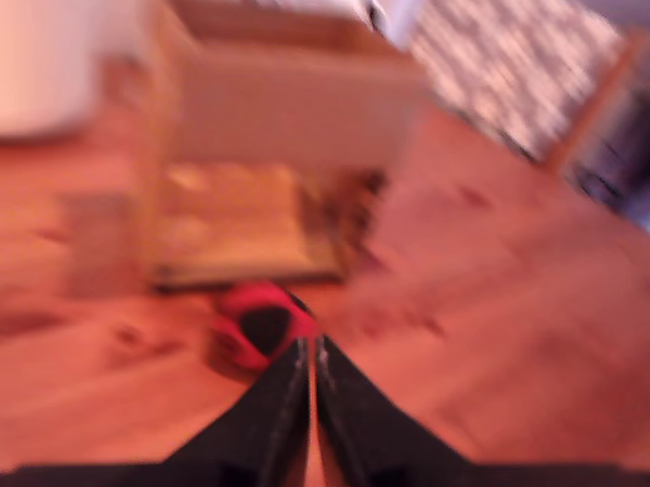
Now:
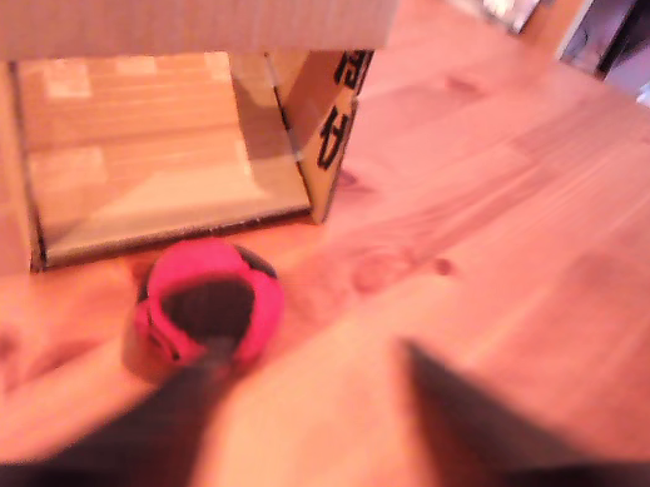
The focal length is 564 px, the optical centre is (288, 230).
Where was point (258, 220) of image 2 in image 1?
[303, 277]
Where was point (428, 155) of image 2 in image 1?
[436, 247]
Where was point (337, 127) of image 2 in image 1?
[359, 216]
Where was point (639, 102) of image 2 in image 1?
[626, 222]
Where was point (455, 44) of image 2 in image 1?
[474, 164]
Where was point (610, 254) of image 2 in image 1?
[568, 333]
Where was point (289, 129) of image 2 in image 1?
[329, 217]
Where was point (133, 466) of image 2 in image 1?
on the gripper
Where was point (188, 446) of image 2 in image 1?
on the gripper
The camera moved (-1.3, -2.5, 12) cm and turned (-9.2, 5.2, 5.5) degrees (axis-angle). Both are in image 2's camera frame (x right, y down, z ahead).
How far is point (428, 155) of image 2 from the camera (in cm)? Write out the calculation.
Same point in image 1: (436, 247)
Lens distortion: small
Without the rotation = (436, 247) rotated by (9.2, -5.2, -5.5) degrees = (380, 145)
Shift in x = 380 − 428 = -48 px
Pixels from centre = 380 − 288 = 92 px
Depth = (focal length × move right − pixels from centre × move ahead) / shift = (564 × (-1.3) − 92 × 12) / (-48) = (-733.2 − 1104) / (-48) = -1837.2 / (-48) = 38.3 cm
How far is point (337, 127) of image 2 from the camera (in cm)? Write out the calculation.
Same point in image 1: (359, 216)
Lens distortion: small
Without the rotation = (359, 216) rotated by (9.2, -5.2, -5.5) degrees = (302, 120)
Shift in x = 302 − 337 = -35 px
Pixels from centre = 302 − 288 = 14 px
Depth = (focal length × move right − pixels from centre × move ahead) / shift = (564 × (-1.3) − 14 × 12) / (-35) = (-733.2 − 168) / (-35) = -901.2 / (-35) = 25.7 cm
